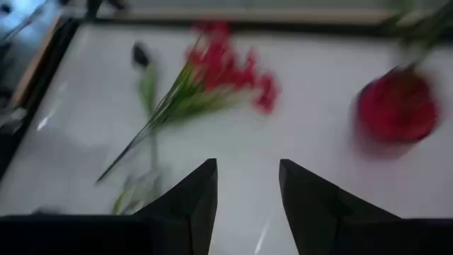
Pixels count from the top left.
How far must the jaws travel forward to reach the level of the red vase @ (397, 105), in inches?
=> approximately 3.2 inches
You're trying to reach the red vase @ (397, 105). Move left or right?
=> right
